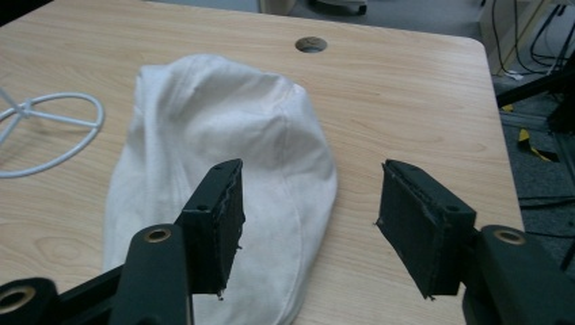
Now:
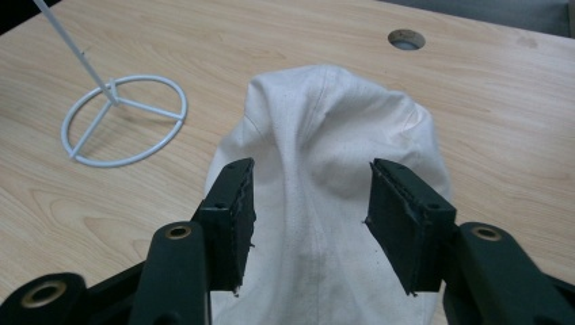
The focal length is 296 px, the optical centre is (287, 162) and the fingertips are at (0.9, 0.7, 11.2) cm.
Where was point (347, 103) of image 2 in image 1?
[218, 81]
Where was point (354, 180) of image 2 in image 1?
[230, 147]
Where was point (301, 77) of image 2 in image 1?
[173, 61]
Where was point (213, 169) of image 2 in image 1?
[120, 165]
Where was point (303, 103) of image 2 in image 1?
[168, 78]
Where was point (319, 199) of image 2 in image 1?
[198, 166]
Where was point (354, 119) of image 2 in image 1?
[232, 98]
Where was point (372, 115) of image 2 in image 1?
[250, 94]
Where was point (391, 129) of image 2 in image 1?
[270, 104]
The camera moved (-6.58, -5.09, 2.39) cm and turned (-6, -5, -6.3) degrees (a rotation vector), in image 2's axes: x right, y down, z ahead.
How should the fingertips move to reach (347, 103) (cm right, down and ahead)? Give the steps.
In image 1: (218, 81)
Lens distortion: small
Corrected for the turn = (218, 81) rotated by (6, 5, 6.3) degrees = (254, 42)
Shift in x = 254 − 347 = -93 px
Pixels from centre = 254 − 287 = -33 px
Depth = (focal length × move right − pixels from centre × move ahead) / shift = (296 × (-6.58) − (-33) × 2.39) / (-93) = (-1947.68 − (-78.87)) / (-93) = -1868.81 / (-93) = 20.1 cm
Right of the camera = (x − centre x) × depth / focal length = (347 − 287) × 20.1 / 296 = 4.1 cm
Down from the camera = (y − centre y) × depth / focal length = (103 − 162) × 20.1 / 296 = -4.0 cm
From the fingertips = (right, down, depth) − fingertips = (4.1, -4.0, 20.1) − (0.9, 0.7, 11.2) = (3.2, -4.7, 8.9) cm
Between the fingers? no
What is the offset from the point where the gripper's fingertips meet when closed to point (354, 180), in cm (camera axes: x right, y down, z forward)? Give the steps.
In image 1: (230, 147)
Lens distortion: small
Corrected for the turn = (230, 147) rotated by (6, 5, 6.3) degrees = (260, 111)
Shift in x = 260 − 354 = -94 px
Pixels from centre = 260 − 287 = -27 px
Depth = (focal length × move right − pixels from centre × move ahead) / shift = (296 × (-6.58) − (-27) × 2.39) / (-94) = (-1947.68 − (-64.53)) / (-94) = -1883.15 / (-94) = 20.0 cm
Right of the camera = (x − centre x) × depth / focal length = (354 − 287) × 20.0 / 296 = 4.5 cm
Down from the camera = (y − centre y) × depth / focal length = (180 − 162) × 20.0 / 296 = 1.2 cm
From the fingertips = (right, down, depth) − fingertips = (4.5, 1.2, 20.0) − (0.9, 0.7, 11.2) = (3.6, 0.5, 8.8) cm
Between the fingers? no
